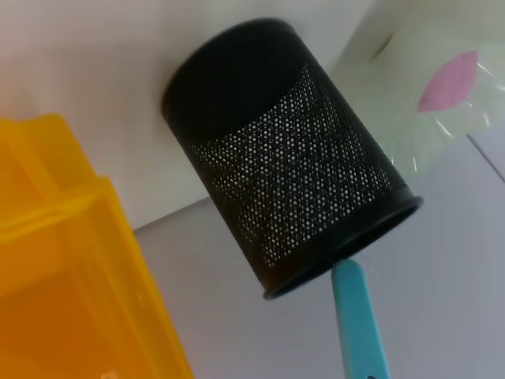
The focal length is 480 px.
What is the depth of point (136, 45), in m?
0.19
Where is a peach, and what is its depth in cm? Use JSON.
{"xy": [450, 79], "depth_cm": 28.8}
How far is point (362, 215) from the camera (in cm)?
18.1
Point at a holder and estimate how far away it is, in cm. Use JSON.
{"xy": [292, 189], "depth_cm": 19.1}
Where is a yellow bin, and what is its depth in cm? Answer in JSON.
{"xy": [63, 260], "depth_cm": 31.1}
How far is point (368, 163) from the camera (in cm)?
19.5
